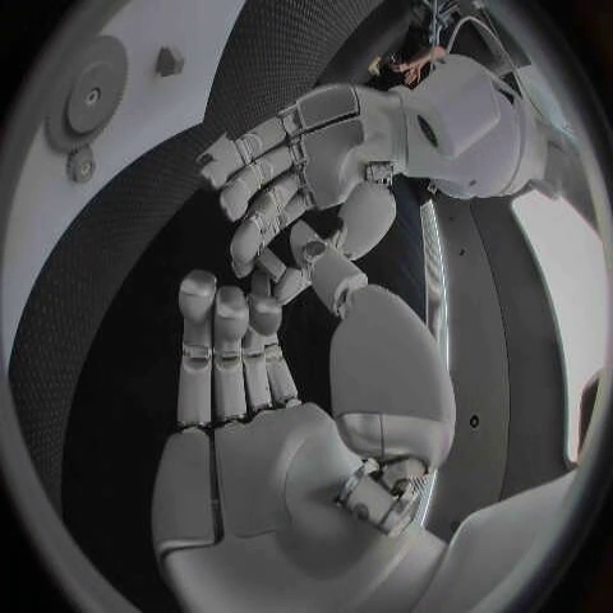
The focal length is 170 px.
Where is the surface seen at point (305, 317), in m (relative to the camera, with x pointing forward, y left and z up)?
(0.820, -0.019, -0.042)

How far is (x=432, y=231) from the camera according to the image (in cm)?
222.0

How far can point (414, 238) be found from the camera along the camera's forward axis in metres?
2.005

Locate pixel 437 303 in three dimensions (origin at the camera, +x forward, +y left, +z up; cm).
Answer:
(183.9, -176.2, 3.2)

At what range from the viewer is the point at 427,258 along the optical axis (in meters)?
2.183

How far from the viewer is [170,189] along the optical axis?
0.569 ft

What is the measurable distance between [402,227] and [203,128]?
2.213 metres

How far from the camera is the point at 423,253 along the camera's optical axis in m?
2.160

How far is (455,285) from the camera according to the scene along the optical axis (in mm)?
1670

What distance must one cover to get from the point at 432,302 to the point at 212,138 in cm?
254.1

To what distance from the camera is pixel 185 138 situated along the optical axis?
0.140 meters

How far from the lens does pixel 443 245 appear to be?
1.971m

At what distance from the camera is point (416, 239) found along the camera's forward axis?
206.8 cm

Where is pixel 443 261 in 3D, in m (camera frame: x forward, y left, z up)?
(1.912, -1.995, 0.510)
